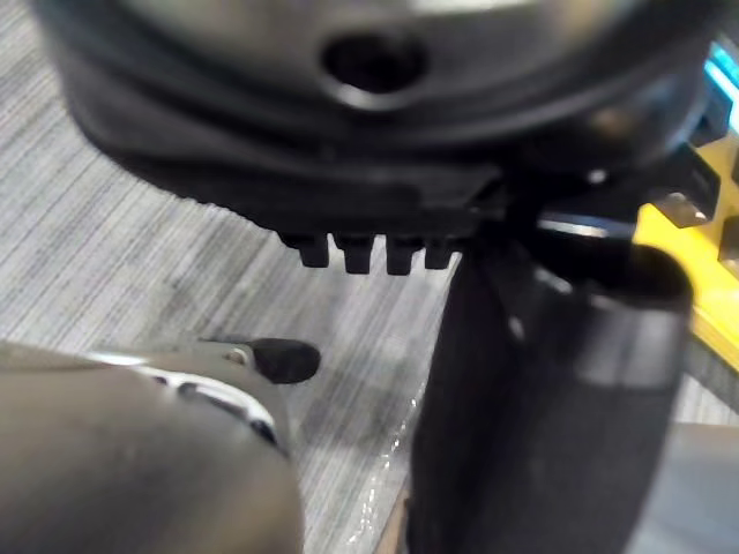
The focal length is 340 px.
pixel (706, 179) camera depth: 60.7 cm
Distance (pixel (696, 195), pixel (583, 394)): 78.1 cm
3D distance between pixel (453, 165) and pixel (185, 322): 58.6 cm
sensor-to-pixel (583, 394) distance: 4.5 cm
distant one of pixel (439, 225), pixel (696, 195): pixel (696, 195)
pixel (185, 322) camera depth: 53.5 cm
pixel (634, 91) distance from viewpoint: 4.0 cm
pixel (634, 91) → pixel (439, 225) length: 3.2 cm
